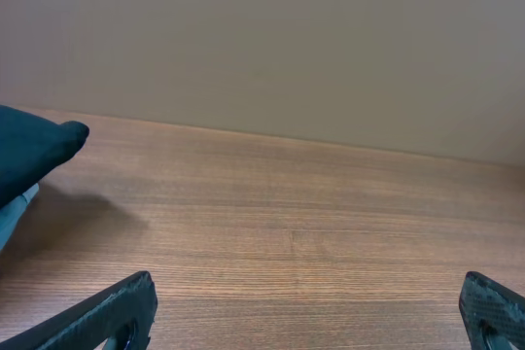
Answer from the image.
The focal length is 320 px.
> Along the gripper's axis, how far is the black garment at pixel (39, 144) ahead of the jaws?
17.4cm
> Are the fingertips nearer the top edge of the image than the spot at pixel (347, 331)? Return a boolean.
True
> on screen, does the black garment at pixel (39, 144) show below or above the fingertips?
Above
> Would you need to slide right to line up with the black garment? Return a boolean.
False
